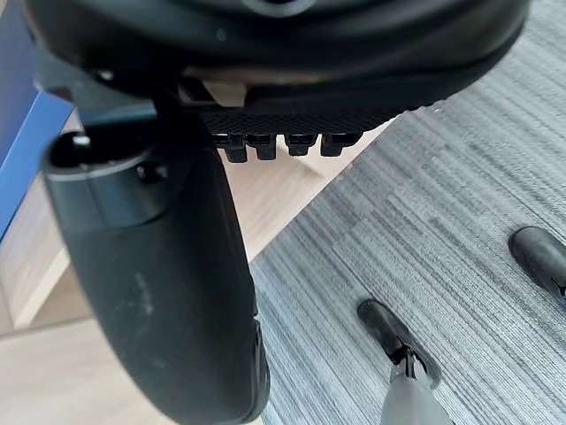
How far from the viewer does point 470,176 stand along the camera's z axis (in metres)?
0.53

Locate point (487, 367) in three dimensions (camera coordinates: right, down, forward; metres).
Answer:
(0.368, 0.279, 0.485)

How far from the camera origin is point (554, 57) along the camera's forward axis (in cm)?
47.8

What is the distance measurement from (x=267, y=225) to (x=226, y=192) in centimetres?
59.3

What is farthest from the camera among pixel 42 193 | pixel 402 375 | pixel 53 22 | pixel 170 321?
pixel 402 375

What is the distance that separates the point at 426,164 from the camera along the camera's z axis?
56.3 cm

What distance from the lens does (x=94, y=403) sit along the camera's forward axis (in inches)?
15.15

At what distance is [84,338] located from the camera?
1.378 ft

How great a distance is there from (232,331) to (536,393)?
0.65 m

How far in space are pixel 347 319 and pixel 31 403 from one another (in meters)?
0.54

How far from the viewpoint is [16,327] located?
0.36 meters

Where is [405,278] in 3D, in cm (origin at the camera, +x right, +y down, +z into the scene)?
(24.8, 13.3, 56.0)

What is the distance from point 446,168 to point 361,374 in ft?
1.55

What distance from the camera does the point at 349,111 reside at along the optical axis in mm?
69

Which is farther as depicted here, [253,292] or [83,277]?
[253,292]

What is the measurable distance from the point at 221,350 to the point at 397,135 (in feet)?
2.04

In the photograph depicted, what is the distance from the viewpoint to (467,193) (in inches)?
20.71

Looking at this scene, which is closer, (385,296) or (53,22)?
(53,22)

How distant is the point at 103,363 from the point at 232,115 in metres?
0.52

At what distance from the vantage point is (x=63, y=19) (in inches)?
1.59

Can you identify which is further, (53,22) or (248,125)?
(248,125)

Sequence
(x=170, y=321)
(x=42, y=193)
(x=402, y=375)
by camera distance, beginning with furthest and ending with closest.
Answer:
(x=402, y=375)
(x=42, y=193)
(x=170, y=321)

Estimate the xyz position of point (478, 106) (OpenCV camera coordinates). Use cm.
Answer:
(38.1, -21.5, 53.0)
